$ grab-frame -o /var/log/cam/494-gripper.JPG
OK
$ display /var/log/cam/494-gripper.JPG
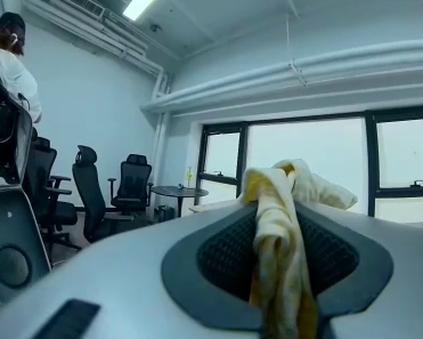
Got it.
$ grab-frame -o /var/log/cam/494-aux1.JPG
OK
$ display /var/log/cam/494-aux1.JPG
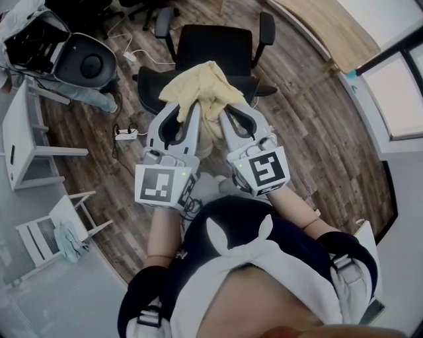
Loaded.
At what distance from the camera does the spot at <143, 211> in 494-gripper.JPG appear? About 12.5 ft.
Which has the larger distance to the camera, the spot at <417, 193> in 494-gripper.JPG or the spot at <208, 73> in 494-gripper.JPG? The spot at <208, 73> in 494-gripper.JPG.
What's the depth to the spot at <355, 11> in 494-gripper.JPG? About 3.3 ft.
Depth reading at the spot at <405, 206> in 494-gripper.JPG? About 3.9 ft.
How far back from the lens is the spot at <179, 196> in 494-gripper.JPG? About 8.3 ft.
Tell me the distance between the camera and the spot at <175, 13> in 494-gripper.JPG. About 7.6 ft.
